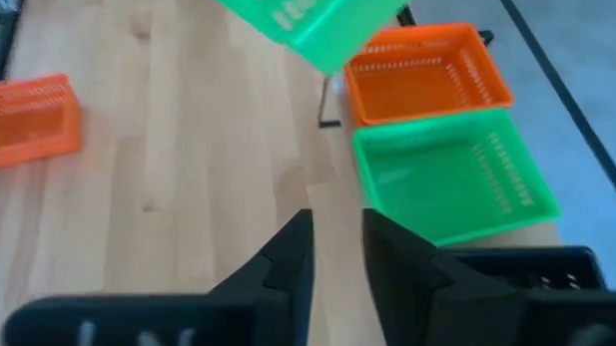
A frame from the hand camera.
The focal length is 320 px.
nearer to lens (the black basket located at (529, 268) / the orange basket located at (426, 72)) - The black basket.
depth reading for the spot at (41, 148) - 46.4 cm.
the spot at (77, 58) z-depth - 56.6 cm.
